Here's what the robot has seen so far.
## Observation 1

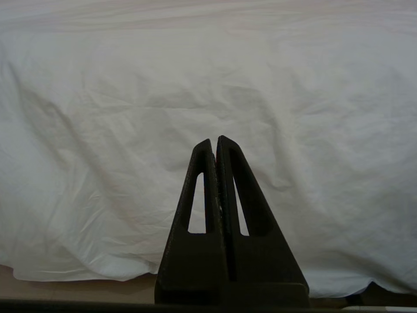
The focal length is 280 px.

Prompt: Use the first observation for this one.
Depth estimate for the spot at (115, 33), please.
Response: Somewhere near 47.4 cm.

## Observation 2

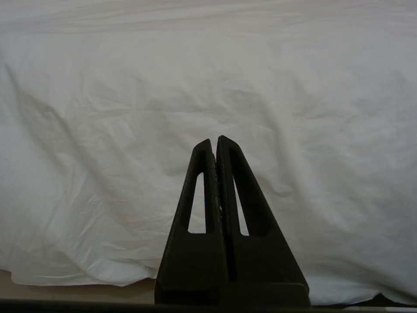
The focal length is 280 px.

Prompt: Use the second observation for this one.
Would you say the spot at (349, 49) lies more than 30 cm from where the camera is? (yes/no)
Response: yes

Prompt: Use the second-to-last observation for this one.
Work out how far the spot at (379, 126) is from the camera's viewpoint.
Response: Its depth is about 42.1 cm.

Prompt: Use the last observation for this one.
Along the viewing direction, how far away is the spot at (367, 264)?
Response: Maybe 45.9 cm.

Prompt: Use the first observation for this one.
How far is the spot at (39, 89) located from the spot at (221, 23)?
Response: I get 32.5 cm.

